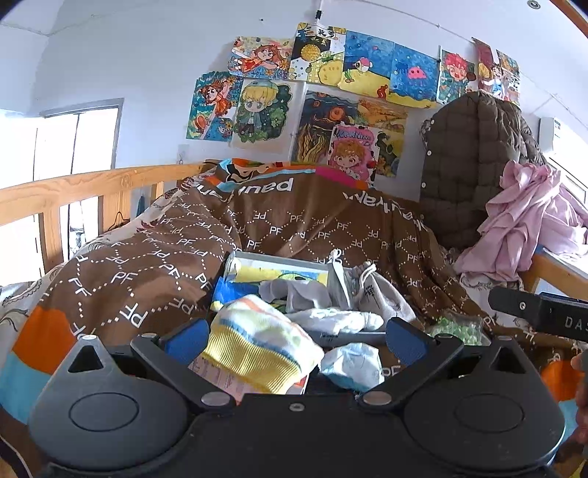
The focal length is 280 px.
Input: Compute the norm of the vector from the wooden rail at (74,188) to the white sock at (338,319). Answer in centimetres.
Output: 53.2
Input: Compute the norm of the vector from the shallow grey box at (279,258) to the grey drawstring pouch at (382,298). Answer in centimetres.
Output: 25.6
Input: Compute the norm of the vector from the grey sock at (294,294) to the spot at pixel (161,182). Answer in centimetres.
Output: 59.7
Input: Compute the norm of the vector from the spot at pixel (488,158) to the spot at pixel (258,170). Answer in centimetres.
Output: 90.2
Input: Compute the norm of the vector from the quilted brown jacket at (470,166) to the spot at pixel (257,66). Answer in centimetres.
Output: 108.3
Input: Compute the norm of the vector from the spot at pixel (146,179) to the spot at pixel (71,261). Answer in centimetres.
Output: 45.7
Input: So how far away from us is the shallow grey box at (279,258) in this picture? Answer in centimetres.
Output: 61.3
Input: Depth of the grey sock at (294,294) from the viewer? Answer in centimetres.
Output: 48.7
